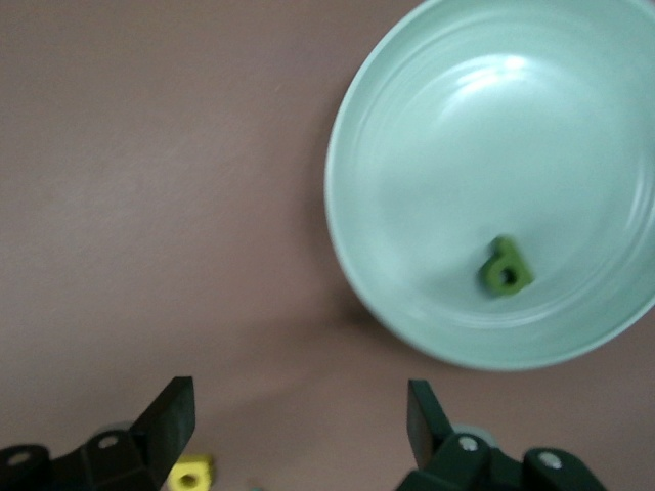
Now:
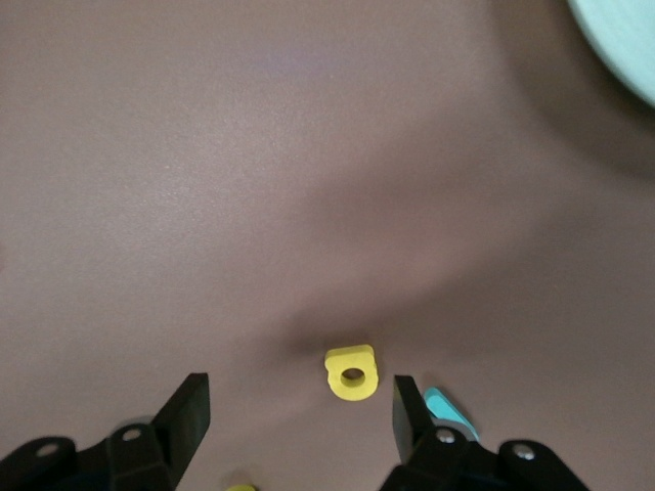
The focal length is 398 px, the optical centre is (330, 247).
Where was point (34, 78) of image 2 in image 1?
out of view
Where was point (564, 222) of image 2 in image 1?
[355, 379]
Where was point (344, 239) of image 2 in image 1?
[192, 375]
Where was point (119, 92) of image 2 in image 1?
[18, 247]
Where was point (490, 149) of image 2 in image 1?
[304, 323]
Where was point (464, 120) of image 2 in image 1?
[286, 301]
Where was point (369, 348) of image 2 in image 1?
[206, 457]
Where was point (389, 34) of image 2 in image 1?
[234, 234]
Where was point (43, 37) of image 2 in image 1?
out of view
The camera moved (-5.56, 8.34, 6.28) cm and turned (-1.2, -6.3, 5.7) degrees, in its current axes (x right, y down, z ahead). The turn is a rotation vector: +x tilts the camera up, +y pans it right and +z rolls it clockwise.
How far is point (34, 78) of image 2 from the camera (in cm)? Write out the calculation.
Match in image 1: out of view, so can't triangulate
Estimated depth ≈ 18.5 cm
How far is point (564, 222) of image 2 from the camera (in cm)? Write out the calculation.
Match in image 1: (355, 379)
Lens distortion: small
Corrected for the turn = (355, 379) rotated by (1.2, 6.3, -5.7) degrees = (412, 366)
Parallax in x = 412 - 564 = -152 px
Pixels from centre = 412 - 330 = 82 px
Depth = (focal length * move right - pixels from centre * move ahead) / parallax = (398 * (-5.56) - 82 * 6.28) / (-152) = (-2212.88 - 514.96) / (-152) = -2727.84 / (-152) = 17.9 cm
